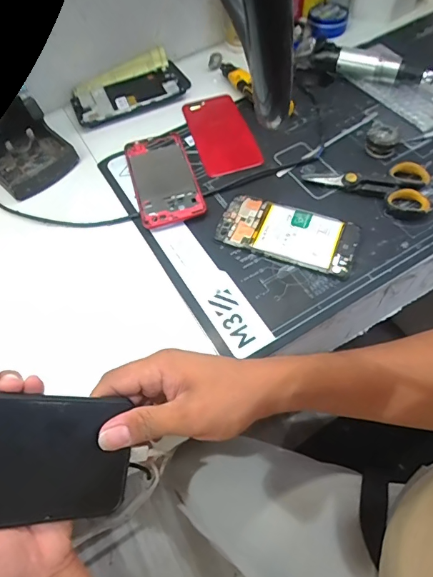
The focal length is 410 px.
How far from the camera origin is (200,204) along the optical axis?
47.0 centimetres

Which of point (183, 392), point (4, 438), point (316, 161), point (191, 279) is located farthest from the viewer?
point (316, 161)

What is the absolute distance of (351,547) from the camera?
45.2 centimetres

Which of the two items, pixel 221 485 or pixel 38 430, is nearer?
pixel 38 430

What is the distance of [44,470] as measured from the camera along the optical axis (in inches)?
10.48

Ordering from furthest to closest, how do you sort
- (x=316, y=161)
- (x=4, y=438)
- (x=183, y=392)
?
(x=316, y=161) > (x=183, y=392) > (x=4, y=438)

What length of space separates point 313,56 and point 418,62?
0.675 feet

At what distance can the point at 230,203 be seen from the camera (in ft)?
1.548

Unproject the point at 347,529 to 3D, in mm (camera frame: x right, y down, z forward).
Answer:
(149, 273, 465)

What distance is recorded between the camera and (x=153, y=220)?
46.4 cm

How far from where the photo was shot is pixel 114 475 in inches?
11.37

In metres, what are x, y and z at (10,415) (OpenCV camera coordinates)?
(-0.129, 0.080, 0.257)

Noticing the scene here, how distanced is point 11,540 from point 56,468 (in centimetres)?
4.4

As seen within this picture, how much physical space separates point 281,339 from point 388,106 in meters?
0.360

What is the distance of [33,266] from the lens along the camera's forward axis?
467 millimetres

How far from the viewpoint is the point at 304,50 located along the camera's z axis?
554 millimetres

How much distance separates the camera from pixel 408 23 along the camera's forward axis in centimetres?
61.2

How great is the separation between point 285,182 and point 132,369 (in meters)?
0.304

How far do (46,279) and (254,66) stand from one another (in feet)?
1.227

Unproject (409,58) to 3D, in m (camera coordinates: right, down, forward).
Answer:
(0.300, -0.358, 0.639)

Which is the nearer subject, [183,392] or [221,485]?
[183,392]

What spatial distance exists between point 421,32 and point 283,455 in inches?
25.71

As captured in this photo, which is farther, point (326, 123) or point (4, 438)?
point (326, 123)
